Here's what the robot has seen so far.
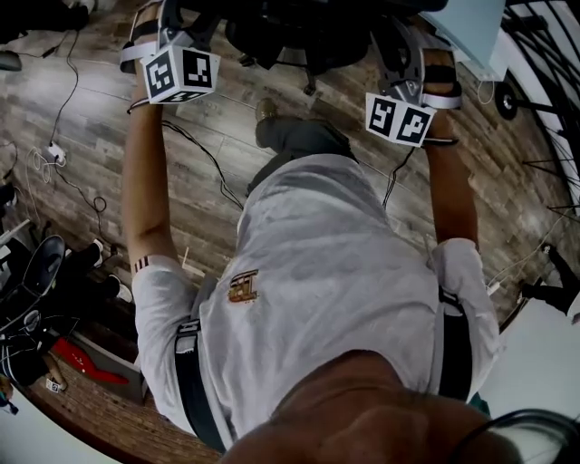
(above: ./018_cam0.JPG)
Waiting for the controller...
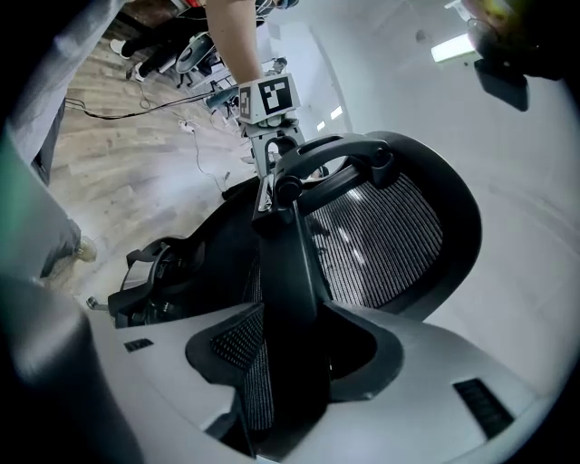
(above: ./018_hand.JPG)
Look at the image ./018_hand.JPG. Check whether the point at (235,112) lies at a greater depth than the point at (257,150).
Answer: yes
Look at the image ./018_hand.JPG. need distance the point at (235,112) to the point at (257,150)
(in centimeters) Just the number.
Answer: 440.3
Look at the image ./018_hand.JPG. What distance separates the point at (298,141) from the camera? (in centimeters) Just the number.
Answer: 26.0
